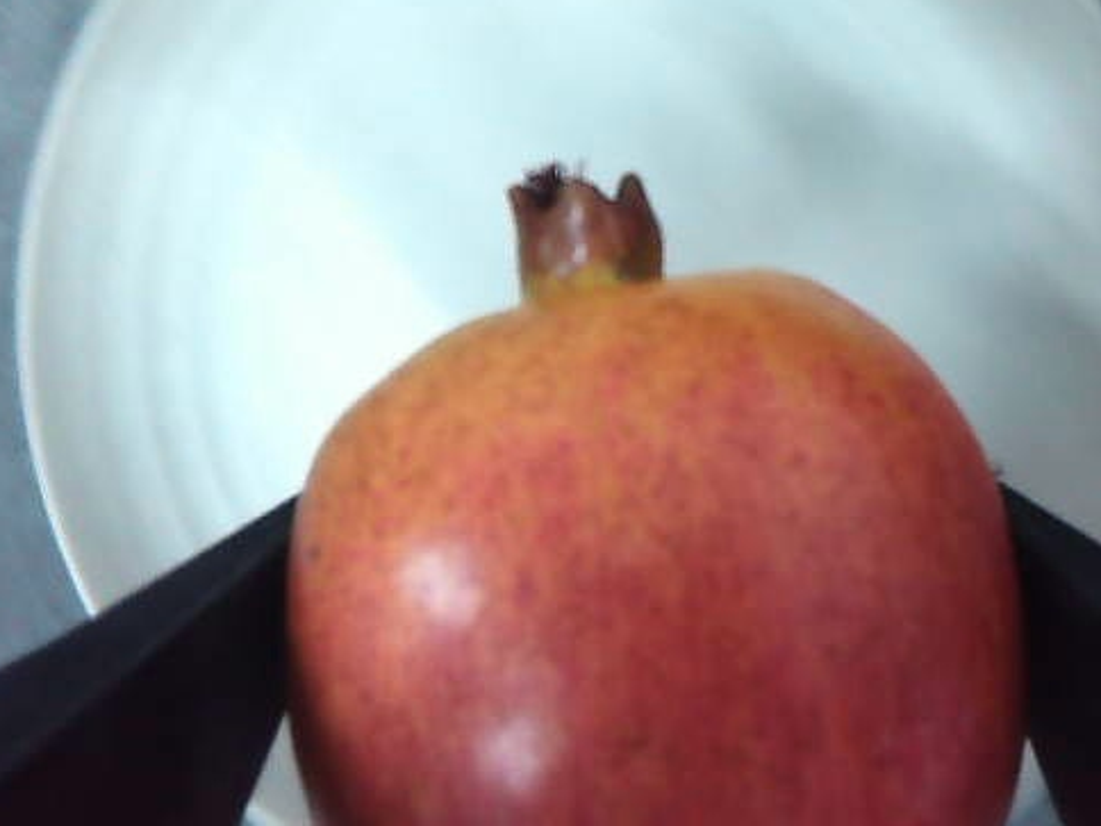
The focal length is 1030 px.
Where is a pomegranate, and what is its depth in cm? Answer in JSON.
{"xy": [654, 551], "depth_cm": 8.1}
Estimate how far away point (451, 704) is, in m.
0.080
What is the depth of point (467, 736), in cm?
7.9
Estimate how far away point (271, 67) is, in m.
0.204
